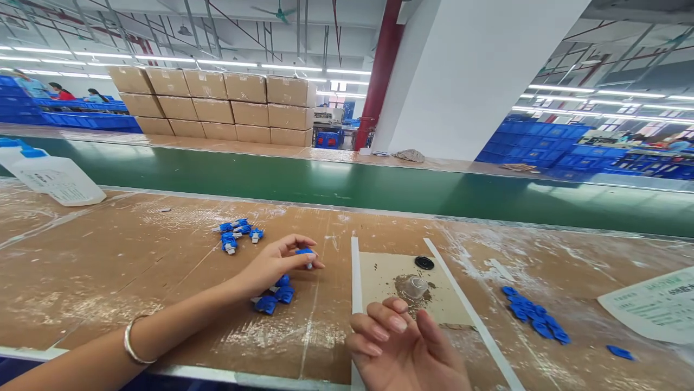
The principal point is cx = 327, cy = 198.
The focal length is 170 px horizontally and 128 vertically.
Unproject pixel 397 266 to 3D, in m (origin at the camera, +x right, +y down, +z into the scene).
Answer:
(0.136, 0.175, 0.338)

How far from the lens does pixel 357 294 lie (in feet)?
0.931

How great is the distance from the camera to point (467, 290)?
0.307m

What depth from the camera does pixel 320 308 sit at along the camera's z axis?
261mm

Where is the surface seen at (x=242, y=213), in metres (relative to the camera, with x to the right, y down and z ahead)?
(-0.230, 0.053, 0.470)

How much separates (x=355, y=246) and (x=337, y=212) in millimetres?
152

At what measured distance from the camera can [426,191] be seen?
1.508m

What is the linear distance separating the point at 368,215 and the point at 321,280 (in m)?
0.272

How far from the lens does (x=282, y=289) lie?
10.52 inches

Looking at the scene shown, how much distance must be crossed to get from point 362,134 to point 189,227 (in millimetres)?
1944

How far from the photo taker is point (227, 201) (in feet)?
1.709

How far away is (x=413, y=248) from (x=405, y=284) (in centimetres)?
12.0

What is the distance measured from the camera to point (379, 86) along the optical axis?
1.628m

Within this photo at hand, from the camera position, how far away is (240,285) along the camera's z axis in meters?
0.208

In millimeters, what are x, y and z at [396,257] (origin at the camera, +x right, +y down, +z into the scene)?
(143, 160, 358)

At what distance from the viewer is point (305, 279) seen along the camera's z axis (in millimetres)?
303

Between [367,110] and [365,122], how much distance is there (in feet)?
0.445
